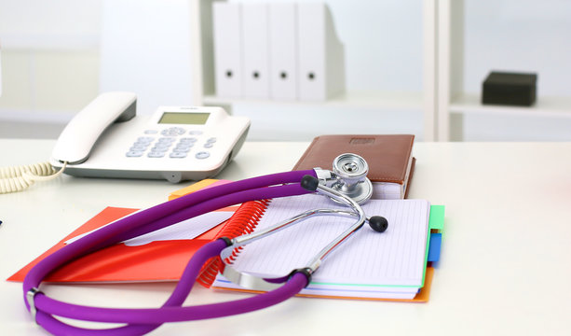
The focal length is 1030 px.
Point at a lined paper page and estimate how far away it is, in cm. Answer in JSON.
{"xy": [351, 254], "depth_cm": 88.7}
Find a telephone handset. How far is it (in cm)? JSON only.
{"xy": [92, 125], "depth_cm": 117.0}
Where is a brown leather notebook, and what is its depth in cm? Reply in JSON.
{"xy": [376, 156], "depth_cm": 109.0}
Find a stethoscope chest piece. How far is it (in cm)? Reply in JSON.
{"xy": [352, 177], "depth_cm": 98.3}
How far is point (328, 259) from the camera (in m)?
0.88
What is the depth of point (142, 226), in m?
0.92
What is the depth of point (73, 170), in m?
1.16
